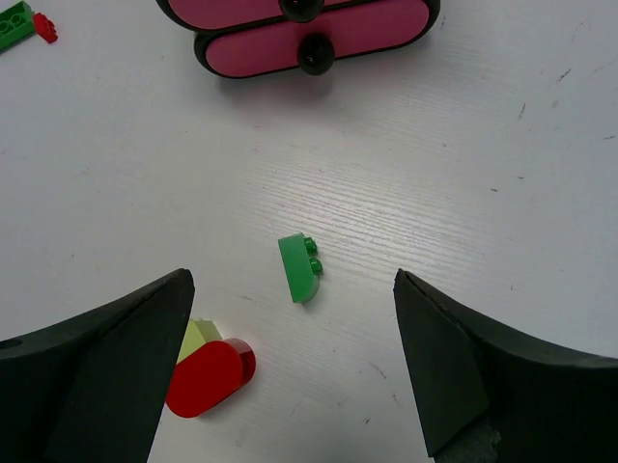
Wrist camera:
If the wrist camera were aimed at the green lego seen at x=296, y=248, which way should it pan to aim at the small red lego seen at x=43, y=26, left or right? Left.
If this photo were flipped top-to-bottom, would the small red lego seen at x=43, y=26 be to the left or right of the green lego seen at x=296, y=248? Left.
